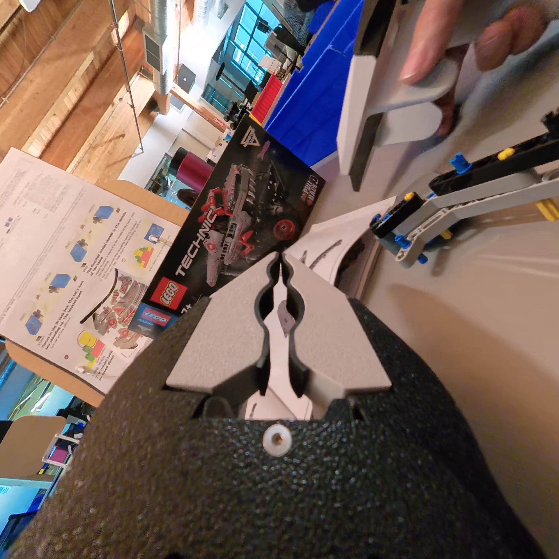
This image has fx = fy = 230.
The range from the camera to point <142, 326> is 30.5 centimetres.
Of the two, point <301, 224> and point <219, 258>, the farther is point <301, 224>.
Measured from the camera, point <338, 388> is 6.4 centimetres away.
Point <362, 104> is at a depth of 14.6 centimetres.
